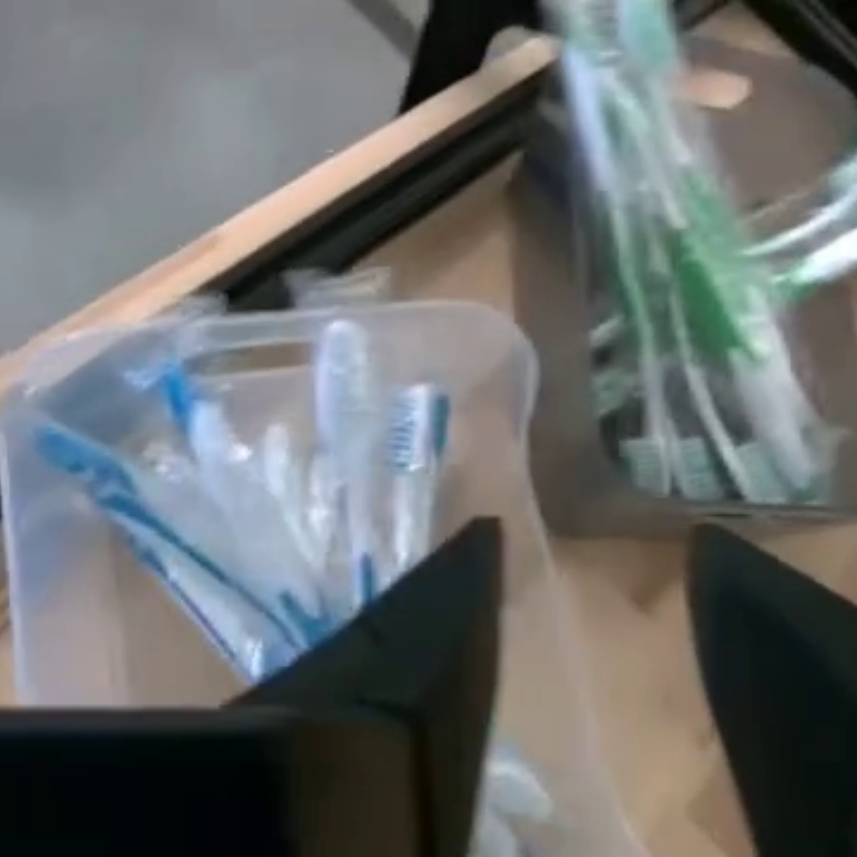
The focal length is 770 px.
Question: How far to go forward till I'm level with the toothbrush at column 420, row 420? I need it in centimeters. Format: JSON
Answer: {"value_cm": 13.2}

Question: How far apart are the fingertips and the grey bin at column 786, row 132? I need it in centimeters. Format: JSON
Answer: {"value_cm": 28.1}

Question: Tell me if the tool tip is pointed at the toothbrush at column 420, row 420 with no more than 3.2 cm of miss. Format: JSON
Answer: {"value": false}

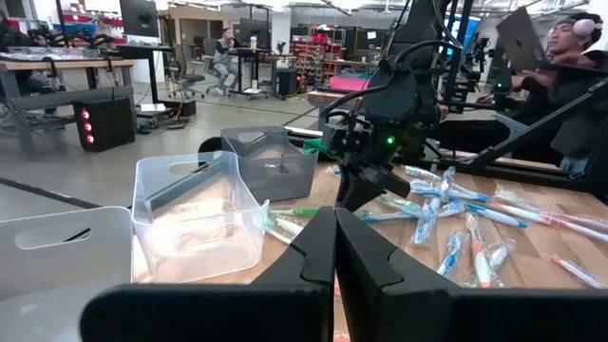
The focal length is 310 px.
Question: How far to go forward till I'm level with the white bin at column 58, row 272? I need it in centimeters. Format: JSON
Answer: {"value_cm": 15.3}

